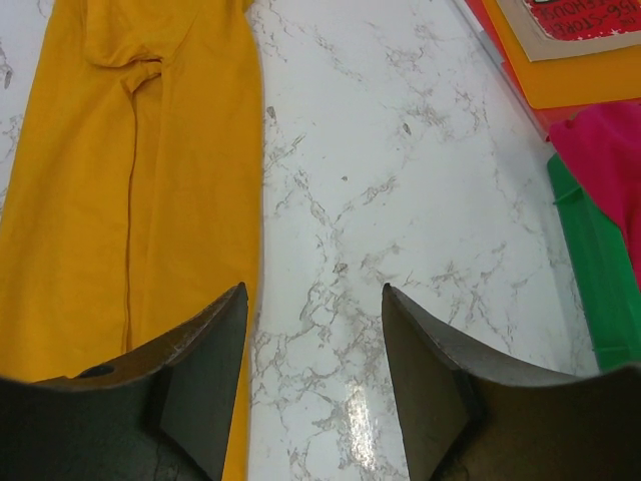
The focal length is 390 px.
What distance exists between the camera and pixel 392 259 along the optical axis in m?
0.328

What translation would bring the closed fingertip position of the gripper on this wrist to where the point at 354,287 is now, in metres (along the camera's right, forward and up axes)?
(0.031, 0.170, -0.016)

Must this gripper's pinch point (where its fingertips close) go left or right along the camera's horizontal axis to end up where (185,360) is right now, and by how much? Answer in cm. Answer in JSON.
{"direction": "left", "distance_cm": 2.6}

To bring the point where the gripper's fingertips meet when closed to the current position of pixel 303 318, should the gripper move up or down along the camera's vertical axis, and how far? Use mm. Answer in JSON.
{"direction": "down", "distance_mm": 40}

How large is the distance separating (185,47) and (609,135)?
0.353 meters

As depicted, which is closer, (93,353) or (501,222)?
(93,353)

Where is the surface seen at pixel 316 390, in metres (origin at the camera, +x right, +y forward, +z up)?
(-0.001, 0.293, -0.112)

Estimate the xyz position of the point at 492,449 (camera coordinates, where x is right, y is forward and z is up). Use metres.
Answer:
(0.027, 0.059, -0.032)

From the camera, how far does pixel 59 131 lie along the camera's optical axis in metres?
0.335

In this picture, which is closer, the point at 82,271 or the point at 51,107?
the point at 82,271

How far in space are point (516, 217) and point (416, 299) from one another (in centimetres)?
12.1

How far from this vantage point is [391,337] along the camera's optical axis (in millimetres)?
134

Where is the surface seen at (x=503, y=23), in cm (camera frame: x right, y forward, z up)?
(18.7, 39.2, 22.1)

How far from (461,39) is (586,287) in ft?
0.900

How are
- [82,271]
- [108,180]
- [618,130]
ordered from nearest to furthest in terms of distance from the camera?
[618,130], [82,271], [108,180]

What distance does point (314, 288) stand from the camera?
317mm

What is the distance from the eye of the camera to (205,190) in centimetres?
32.9

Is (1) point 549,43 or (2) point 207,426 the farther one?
(1) point 549,43

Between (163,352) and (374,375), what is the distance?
0.238 metres

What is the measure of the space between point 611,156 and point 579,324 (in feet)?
0.448

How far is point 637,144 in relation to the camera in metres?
0.266

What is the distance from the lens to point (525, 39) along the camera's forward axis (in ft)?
1.236

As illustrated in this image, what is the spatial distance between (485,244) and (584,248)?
7.5 centimetres

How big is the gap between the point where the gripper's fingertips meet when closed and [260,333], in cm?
16.9

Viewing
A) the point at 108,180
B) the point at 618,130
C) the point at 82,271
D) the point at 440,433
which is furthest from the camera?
the point at 108,180

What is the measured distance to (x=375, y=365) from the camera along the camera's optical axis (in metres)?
0.301

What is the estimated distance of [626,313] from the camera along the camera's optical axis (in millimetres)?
263
